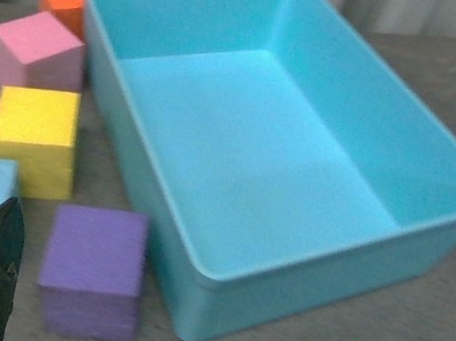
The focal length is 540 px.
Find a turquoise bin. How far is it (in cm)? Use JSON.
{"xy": [296, 181], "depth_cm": 49.1}
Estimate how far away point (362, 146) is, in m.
0.502
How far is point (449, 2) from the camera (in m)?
0.739
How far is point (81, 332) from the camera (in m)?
0.339
